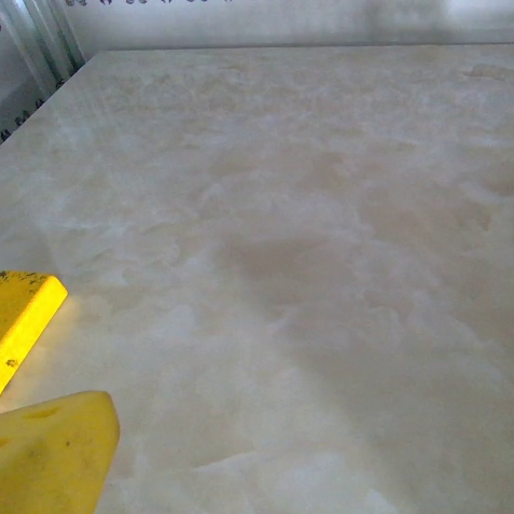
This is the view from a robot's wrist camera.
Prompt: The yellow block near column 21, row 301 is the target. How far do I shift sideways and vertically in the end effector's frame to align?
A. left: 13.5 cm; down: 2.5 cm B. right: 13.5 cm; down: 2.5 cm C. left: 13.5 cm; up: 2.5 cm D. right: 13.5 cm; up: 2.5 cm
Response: A

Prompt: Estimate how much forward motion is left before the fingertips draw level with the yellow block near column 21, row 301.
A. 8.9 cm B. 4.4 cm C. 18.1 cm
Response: A

